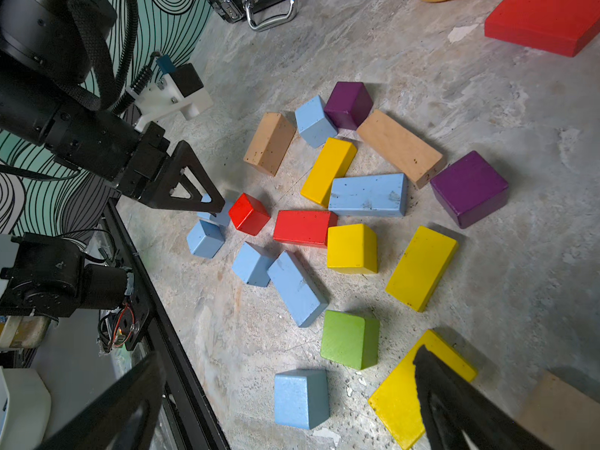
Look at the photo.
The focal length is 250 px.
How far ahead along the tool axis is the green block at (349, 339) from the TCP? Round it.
Approximately 0.06 m.
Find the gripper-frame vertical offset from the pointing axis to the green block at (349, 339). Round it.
Down: 0.05 m.
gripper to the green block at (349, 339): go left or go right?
Right.
